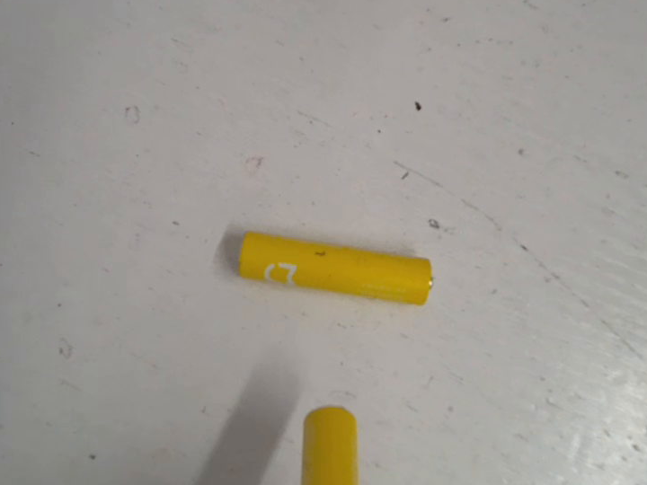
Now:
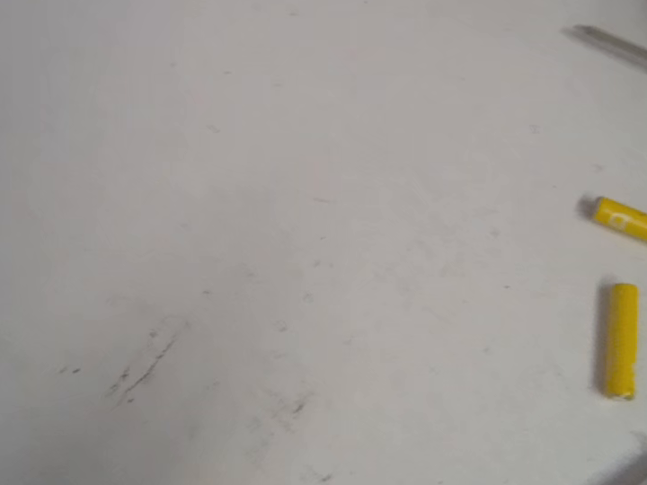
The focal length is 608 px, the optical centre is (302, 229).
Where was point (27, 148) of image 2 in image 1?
out of view
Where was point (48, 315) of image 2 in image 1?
out of view
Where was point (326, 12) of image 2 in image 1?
out of view
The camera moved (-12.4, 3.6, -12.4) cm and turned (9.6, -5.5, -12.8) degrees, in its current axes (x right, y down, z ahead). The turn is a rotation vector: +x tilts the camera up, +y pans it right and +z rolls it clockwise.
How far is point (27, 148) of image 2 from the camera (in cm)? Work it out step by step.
Same point in image 1: out of view, so can't triangulate
Depth by eye ≈ 26.9 cm
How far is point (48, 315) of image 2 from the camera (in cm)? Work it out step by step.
Same point in image 1: out of view, so can't triangulate
Depth by eye ≈ 24.0 cm
